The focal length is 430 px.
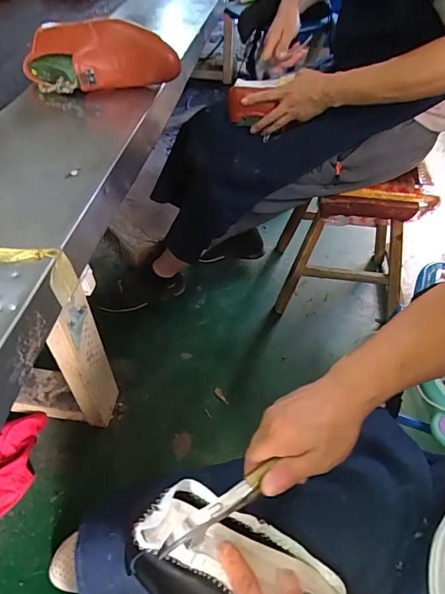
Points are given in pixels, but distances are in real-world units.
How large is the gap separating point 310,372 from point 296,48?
0.81 metres

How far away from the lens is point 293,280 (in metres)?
1.20

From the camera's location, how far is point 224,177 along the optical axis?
89.4cm

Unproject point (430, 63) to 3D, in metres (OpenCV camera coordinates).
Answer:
(0.355, -0.399, 0.729)

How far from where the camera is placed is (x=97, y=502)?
93.7cm

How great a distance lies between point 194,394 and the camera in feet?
3.62

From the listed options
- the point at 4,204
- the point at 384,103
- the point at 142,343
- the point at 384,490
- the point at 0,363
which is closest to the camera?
the point at 0,363

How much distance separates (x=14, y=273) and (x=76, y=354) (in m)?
0.40

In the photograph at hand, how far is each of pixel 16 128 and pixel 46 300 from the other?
0.35 metres

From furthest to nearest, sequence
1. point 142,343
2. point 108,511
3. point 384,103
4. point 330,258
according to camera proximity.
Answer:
point 330,258 → point 142,343 → point 108,511 → point 384,103

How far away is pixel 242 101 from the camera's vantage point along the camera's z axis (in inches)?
35.97

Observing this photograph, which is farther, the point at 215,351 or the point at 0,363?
the point at 215,351

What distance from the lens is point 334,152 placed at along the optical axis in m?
0.89

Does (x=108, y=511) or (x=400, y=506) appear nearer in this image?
(x=400, y=506)

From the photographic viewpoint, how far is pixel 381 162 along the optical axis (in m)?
0.93

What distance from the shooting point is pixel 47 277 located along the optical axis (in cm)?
43.2

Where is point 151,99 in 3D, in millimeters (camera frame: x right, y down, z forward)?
(-127, -351, 759)

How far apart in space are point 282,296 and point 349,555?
0.89 metres

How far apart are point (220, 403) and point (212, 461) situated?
0.14 metres

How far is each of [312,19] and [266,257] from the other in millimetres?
683

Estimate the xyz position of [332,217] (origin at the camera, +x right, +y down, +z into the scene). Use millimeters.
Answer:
(261, -187, 1009)

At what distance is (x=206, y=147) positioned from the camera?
100.4 centimetres

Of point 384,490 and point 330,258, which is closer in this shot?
point 384,490
